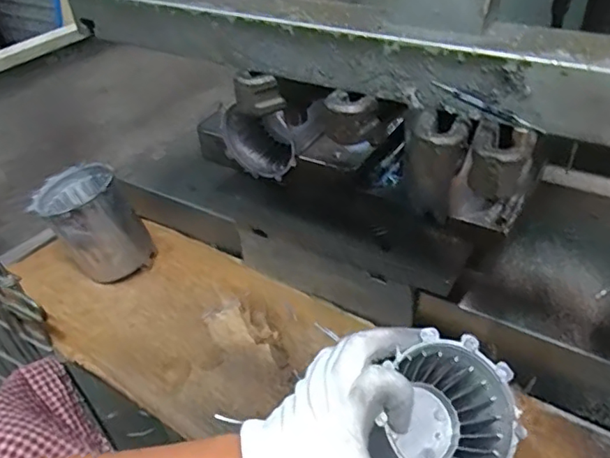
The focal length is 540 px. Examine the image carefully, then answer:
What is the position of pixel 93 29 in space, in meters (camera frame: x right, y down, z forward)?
(-0.178, -0.168, 0.456)

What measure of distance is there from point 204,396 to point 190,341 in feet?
0.249

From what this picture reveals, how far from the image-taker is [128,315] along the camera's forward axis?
0.602 m

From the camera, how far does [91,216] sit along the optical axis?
1.924ft

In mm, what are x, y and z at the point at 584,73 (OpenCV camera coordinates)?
(140, -78, 271)

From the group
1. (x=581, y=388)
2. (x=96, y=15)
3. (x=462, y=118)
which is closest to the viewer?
(x=462, y=118)

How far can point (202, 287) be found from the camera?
63.6cm

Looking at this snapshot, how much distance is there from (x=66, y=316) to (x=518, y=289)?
1.564 feet

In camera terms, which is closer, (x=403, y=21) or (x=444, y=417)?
(x=403, y=21)

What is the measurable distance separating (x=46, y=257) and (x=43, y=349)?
151 mm

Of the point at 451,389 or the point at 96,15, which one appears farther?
the point at 96,15

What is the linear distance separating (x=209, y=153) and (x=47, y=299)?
0.252 m

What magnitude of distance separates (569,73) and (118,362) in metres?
0.472

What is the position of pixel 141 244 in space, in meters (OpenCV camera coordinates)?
(-0.195, 0.019, 0.643)

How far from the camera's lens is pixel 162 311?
0.619m

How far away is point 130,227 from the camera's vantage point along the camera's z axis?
0.624 metres

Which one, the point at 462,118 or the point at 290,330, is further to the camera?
the point at 290,330

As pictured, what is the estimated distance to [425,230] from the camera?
1.722 feet

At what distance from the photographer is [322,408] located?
13.64 inches

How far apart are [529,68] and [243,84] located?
19.2 centimetres

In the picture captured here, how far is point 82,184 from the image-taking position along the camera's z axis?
25.32 inches

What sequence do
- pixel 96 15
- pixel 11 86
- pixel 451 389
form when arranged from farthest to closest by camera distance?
pixel 11 86 → pixel 96 15 → pixel 451 389

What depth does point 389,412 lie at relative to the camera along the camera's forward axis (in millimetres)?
331
